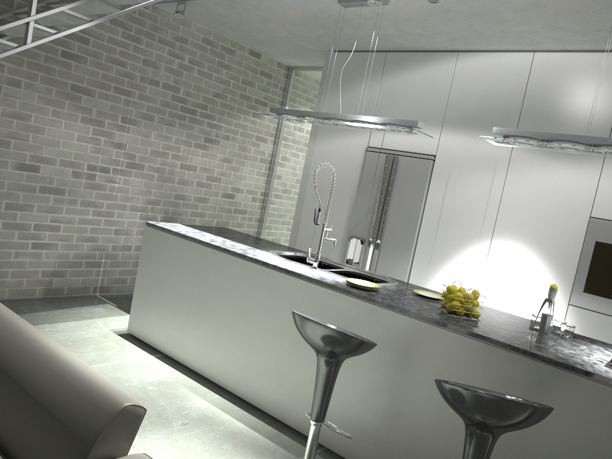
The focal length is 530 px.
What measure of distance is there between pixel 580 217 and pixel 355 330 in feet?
7.27

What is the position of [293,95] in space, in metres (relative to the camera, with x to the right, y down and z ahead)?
(-0.16, -1.73, 6.86)

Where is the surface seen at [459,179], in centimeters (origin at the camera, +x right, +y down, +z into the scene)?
(138, -45, 474)

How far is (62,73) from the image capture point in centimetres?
474

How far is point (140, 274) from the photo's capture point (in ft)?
14.5

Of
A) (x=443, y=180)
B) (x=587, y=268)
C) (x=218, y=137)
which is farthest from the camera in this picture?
(x=218, y=137)

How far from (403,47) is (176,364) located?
139 inches

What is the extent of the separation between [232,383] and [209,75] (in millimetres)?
3666

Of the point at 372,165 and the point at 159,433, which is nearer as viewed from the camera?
the point at 159,433

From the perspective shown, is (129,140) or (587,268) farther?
(129,140)

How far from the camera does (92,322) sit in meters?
4.63

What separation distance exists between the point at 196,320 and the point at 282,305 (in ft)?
2.81

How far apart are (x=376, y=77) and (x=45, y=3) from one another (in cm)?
305

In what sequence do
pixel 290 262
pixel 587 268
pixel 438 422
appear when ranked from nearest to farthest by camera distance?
pixel 438 422
pixel 290 262
pixel 587 268

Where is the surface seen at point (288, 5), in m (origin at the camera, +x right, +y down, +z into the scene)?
(-0.15, -1.91, 4.51)

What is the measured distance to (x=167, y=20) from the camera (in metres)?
5.43

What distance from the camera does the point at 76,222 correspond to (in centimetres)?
512

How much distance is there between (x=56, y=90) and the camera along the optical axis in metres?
4.72

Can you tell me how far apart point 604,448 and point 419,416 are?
870mm

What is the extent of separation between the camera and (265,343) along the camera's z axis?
11.6 feet

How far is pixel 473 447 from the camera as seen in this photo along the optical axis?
2.14 m

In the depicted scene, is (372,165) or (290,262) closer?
(290,262)

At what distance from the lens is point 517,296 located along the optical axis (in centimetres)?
438
